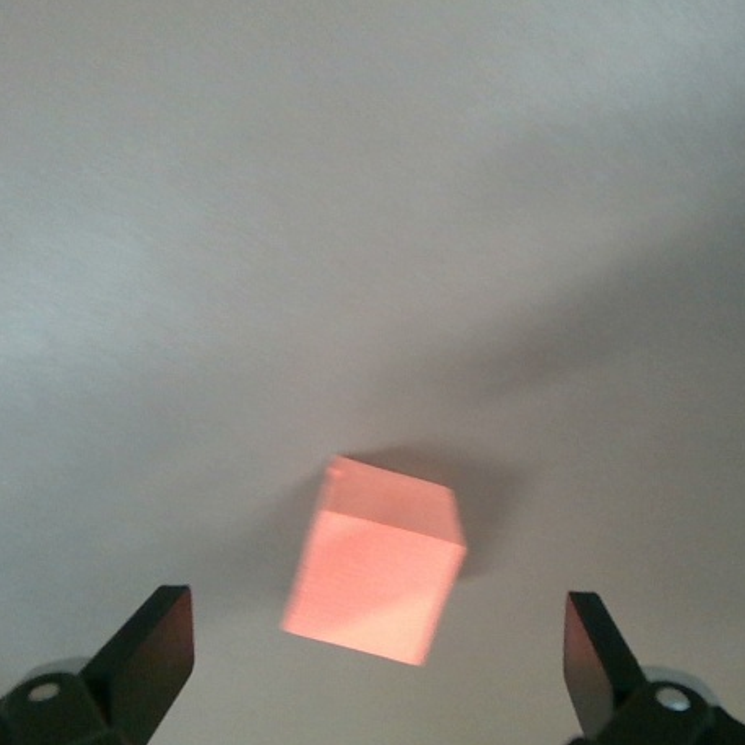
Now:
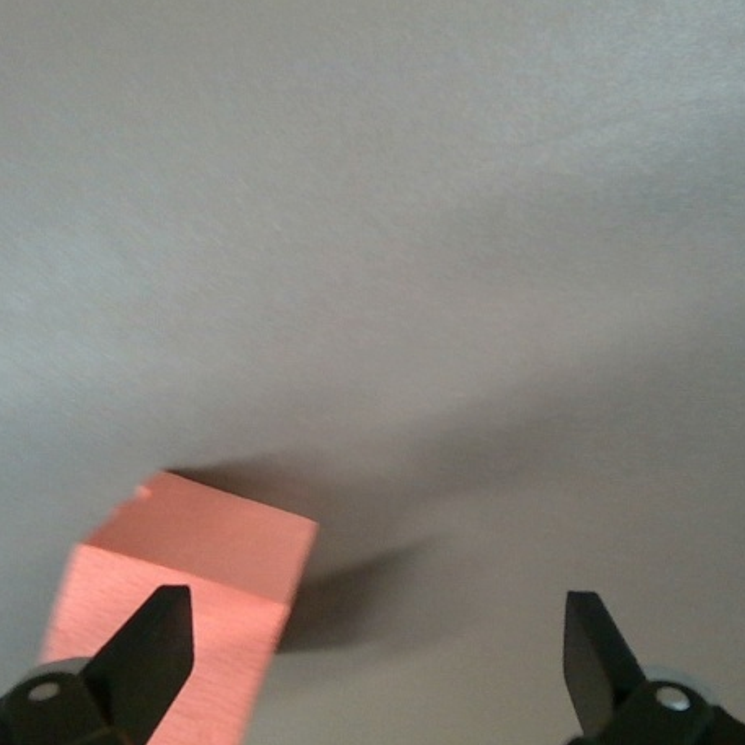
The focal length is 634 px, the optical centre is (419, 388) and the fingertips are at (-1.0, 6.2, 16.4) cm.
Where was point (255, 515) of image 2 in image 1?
[413, 486]
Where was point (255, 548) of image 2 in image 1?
[421, 507]
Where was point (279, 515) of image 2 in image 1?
[428, 484]
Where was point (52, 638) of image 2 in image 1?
[300, 573]
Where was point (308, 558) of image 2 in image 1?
[458, 511]
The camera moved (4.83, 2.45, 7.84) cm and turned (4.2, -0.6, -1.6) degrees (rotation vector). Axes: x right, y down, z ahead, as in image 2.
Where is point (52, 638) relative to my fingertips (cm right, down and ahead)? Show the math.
Same point in image 1: (300, 573)
Lens distortion: small
Corrected for the turn = (300, 573) rotated by (-4.2, 0.6, 1.6) degrees = (298, 621)
Disparity in x = 298 − 52 = 246 px
Pixels from centre = 298 − 419 = -121 px
Depth = (focal length × move right − pixels from centre × move ahead) ÷ disparity = (634 × 4.83 − (-121) × 7.84) ÷ 246 = (3062.22 − (-948.64)) ÷ 246 = 4010.86 ÷ 246 = 16.3 cm
Right of the camera = (x − centre x) × depth ÷ focal length = (52 − 419) × 16.3 ÷ 634 = -9.4 cm
Down from the camera = (y − centre y) × depth ÷ focal length = (638 − 388) × 16.3 ÷ 634 = 6.4 cm
From the fingertips = (right, down, depth) − fingertips = (-9.4, 6.4, 16.3) − (-1.0, 6.2, 16.4) = (-8.4, 0.2, -0.1) cm
If I closed now, would that point be between the fingertips? no
